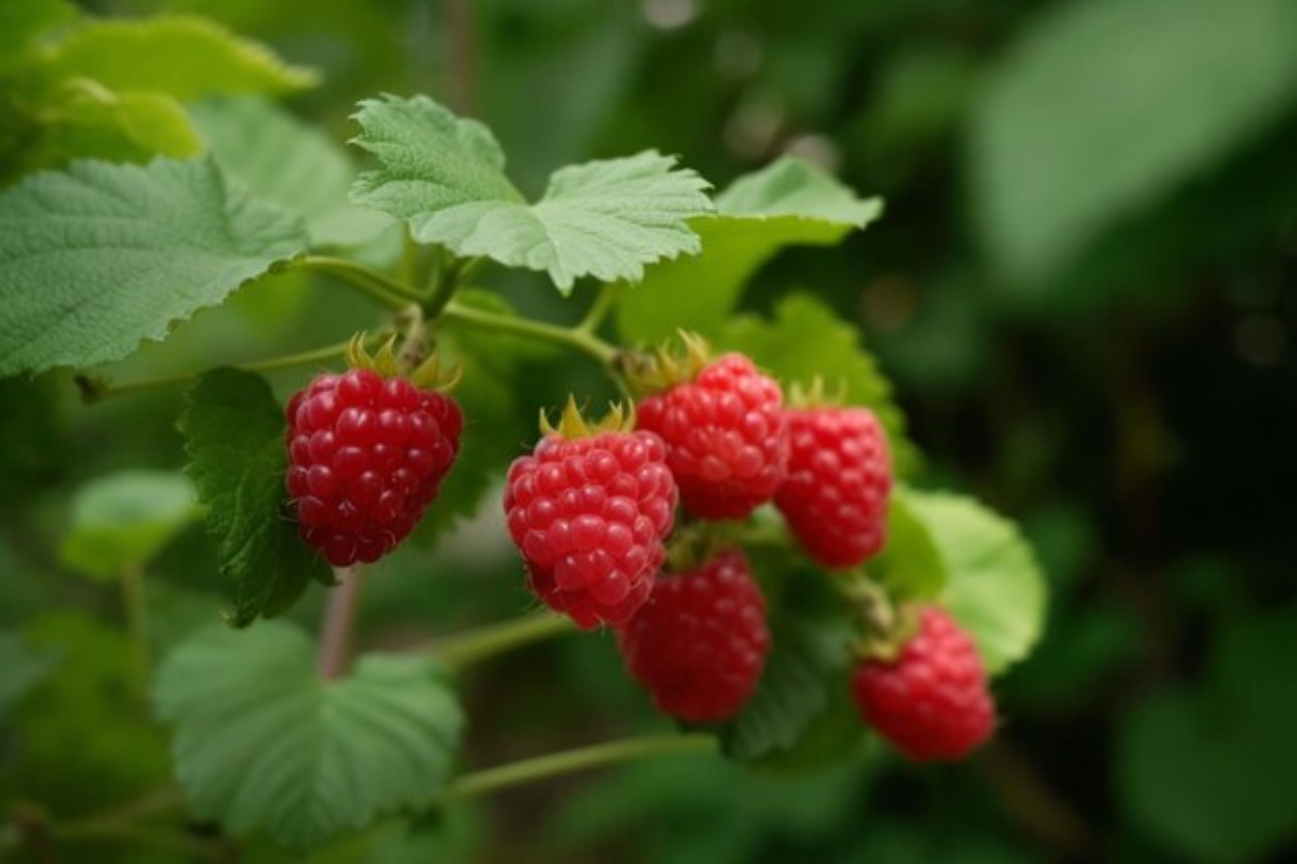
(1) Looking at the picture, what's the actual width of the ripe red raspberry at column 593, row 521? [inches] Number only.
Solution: 0.7
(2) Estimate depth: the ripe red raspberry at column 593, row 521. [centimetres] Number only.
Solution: 23.7
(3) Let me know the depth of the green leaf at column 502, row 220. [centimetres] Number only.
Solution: 23.7
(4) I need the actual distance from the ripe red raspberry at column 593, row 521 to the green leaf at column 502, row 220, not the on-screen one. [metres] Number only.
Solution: 0.035
